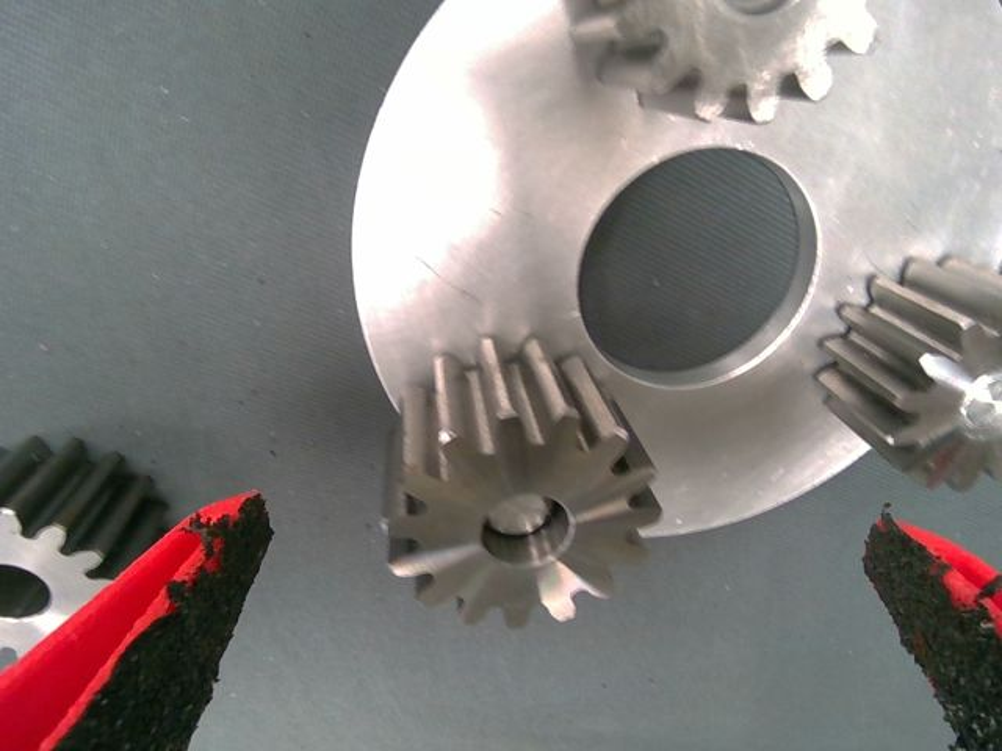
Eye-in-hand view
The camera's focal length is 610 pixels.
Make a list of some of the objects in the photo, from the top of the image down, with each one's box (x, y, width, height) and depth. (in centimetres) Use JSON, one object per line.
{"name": "metal gear", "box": [571, 0, 306, 124], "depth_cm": 8.6}
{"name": "metal gear", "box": [819, 260, 183, 230], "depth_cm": 11.6}
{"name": "metal gear", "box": [387, 340, 274, 287], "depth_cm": 10.4}
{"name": "metal gear", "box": [0, 438, 164, 219], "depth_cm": 12.1}

